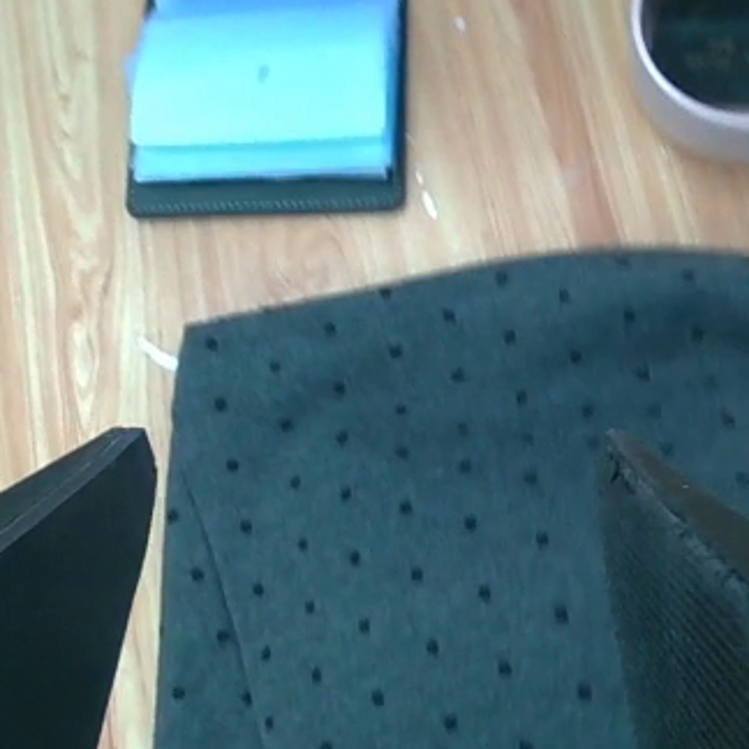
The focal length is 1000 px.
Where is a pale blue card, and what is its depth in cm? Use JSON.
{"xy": [260, 89], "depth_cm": 35.8}
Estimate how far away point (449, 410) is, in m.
0.338
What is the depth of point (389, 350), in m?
0.341
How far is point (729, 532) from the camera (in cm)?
10.2
